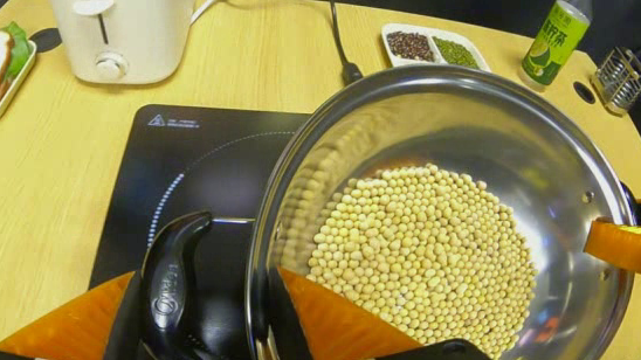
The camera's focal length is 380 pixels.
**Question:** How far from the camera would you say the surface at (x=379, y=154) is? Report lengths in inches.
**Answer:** The camera is 9.5in from the surface at (x=379, y=154).

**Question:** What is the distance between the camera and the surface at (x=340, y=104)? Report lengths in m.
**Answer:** The camera is 0.184m from the surface at (x=340, y=104).

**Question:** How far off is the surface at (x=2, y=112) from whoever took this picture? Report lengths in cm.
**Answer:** The depth is 27.4cm.

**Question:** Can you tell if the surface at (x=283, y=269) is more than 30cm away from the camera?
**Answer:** No

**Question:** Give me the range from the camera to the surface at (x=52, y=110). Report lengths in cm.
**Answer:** The depth is 29.4cm.

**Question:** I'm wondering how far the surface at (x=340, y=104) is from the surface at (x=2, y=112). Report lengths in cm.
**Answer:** 34.3cm or so.

